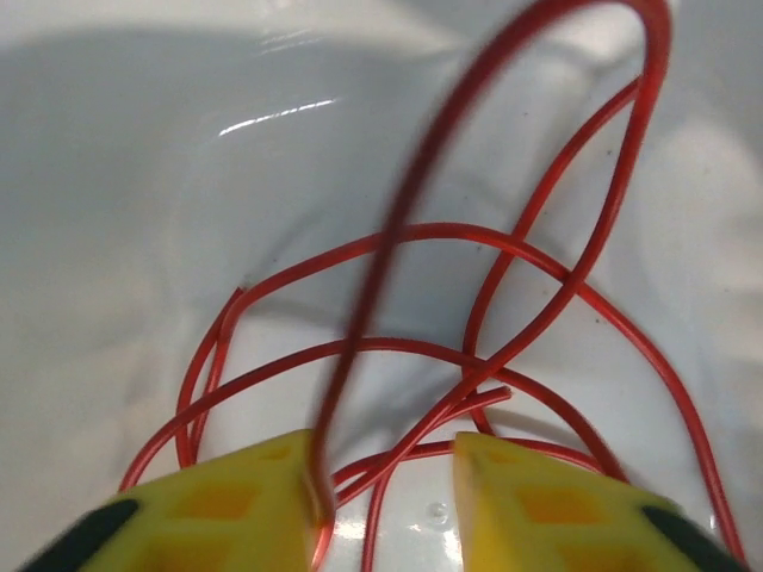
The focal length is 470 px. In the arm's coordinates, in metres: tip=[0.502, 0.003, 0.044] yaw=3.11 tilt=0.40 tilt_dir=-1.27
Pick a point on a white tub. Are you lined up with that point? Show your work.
White tub: pixel (197, 148)
Where the gripper would land: (401, 411)
Gap right in the picture: about -0.050 m
Gap up in the picture: about 0.065 m
Picture right, in the arm's axes = (cos(yaw), sin(yaw)) = (cos(3.11), sin(3.11)) = (-1.000, 0.032)
Picture up, in the arm's axes = (-sin(yaw), cos(yaw)) = (-0.032, -1.000)
Move = gap right * picture right + gap up * picture up = -0.050 * (-1.000, 0.032) + 0.065 * (-0.032, -1.000) = (0.048, -0.067) m
Target = tip + move = (0.502, 0.003) + (0.048, -0.067) = (0.550, -0.064) m
Length of the move = sqrt(0.048^2 + (-0.067)^2) = 0.082 m
Lined up (within 0.02 m)? 0.082 >= 0.02, so no
